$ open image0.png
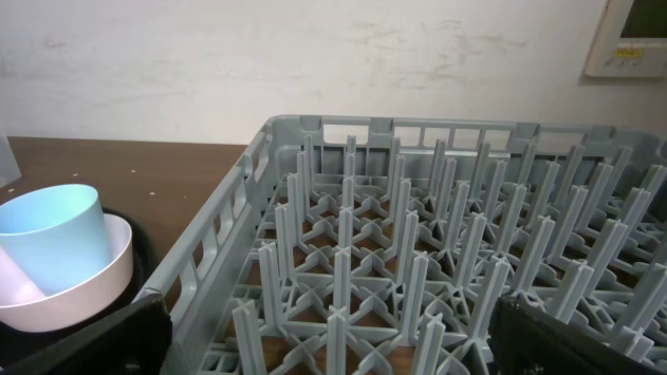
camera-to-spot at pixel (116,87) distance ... 60.6 centimeters
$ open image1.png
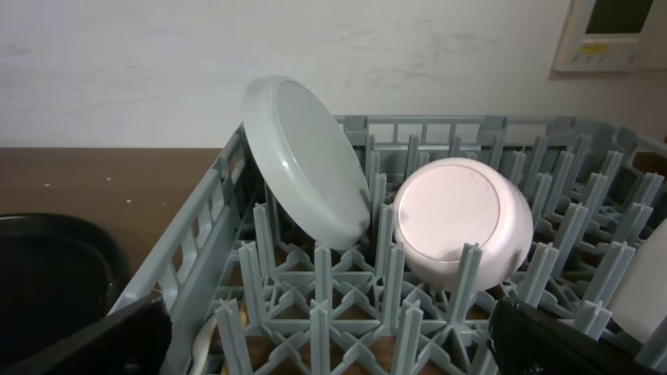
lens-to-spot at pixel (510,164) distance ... 47.7 centimeters
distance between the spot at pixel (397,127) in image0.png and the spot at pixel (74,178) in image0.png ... 49.9 centimeters
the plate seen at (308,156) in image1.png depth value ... 28.7 centimeters
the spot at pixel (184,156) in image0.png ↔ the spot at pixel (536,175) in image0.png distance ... 55.4 centimeters
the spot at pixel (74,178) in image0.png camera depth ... 52.6 centimeters
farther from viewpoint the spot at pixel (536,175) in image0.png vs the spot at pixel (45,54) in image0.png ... the spot at pixel (45,54) in image0.png
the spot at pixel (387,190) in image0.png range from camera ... 46.3 centimeters
